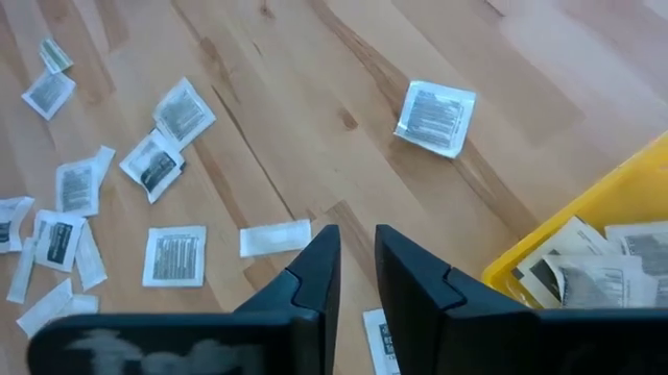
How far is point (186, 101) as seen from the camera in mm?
322

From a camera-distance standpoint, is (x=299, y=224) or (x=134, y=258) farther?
(x=134, y=258)

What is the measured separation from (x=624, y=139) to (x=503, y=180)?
8.3 centimetres

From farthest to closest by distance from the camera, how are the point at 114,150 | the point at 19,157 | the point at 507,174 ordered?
the point at 19,157
the point at 114,150
the point at 507,174

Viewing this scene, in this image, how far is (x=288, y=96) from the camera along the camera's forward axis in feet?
0.982

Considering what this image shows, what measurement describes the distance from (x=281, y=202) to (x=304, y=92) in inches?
3.88

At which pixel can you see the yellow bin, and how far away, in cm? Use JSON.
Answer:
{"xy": [605, 234], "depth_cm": 21.0}

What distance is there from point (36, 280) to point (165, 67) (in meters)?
0.238

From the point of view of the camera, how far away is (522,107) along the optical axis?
0.250 meters

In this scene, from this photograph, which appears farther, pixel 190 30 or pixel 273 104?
pixel 190 30

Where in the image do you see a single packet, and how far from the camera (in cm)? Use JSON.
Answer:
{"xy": [435, 118], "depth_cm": 26.2}

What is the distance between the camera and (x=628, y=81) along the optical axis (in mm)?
237

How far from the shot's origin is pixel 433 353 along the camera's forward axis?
6.6 centimetres

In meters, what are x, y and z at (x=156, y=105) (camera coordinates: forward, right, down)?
(0.331, -0.173, -0.078)

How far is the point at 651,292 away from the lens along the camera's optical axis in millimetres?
194

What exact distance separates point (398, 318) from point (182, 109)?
0.994 ft

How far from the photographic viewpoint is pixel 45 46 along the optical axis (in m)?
0.389

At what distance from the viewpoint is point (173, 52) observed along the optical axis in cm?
34.2

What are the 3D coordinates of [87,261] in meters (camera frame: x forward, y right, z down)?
(0.308, -0.224, 0.070)
